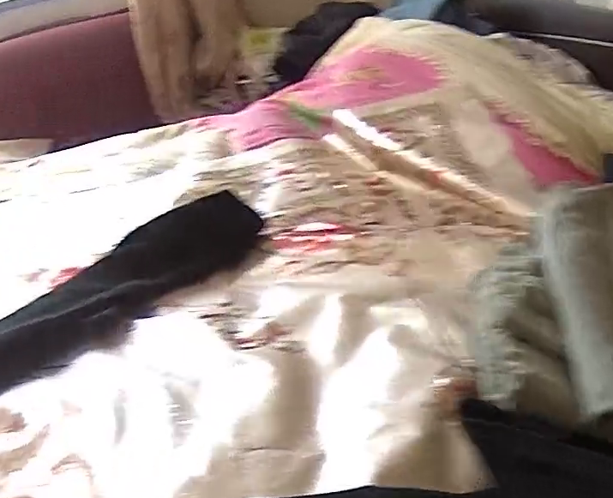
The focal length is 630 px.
Of the spot at pixel (501, 227) and the spot at pixel (601, 206), the one sitting further away is the spot at pixel (501, 227).
Of the spot at pixel (59, 33) and the spot at pixel (69, 409), the one sitting further away is the spot at pixel (59, 33).
Of the spot at pixel (323, 194) and the spot at pixel (469, 225), the one sitting further away is the spot at pixel (323, 194).
The spot at pixel (594, 409) lies at roughly 9.7in from the camera.
